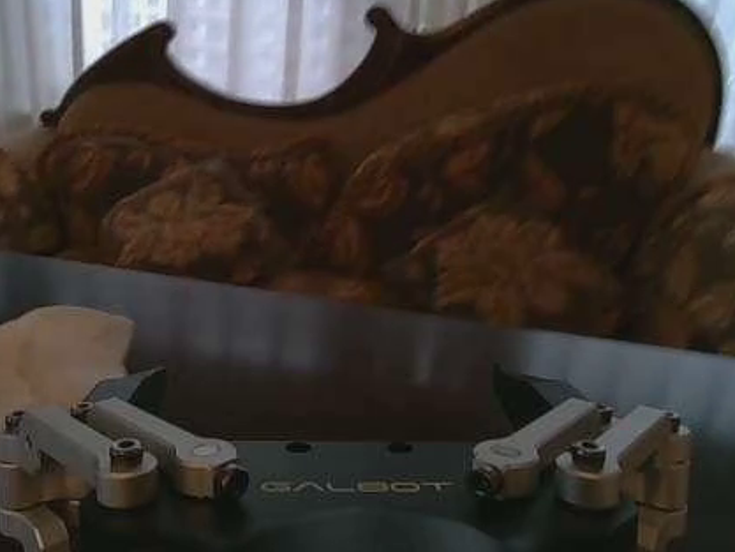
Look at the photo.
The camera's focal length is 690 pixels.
### From where this photo was taken, how far away is point <670, 210>?
1.40 m

### From where this photo was taken, how far away is point <198, 6>?
2.20 m

### From where this photo was taken, how far away is point <221, 270>?
1.34 m

### From where this photo was taken, how far away is point <698, 223>?
1.32 m

### From where this photo was taken, how far away is point <131, 180>?
1.53 m

### From where this photo was taken, how far away is point <126, 226>?
1.40 m

### How far away does point <582, 120> sit from the point where this was shot?
1.41 m

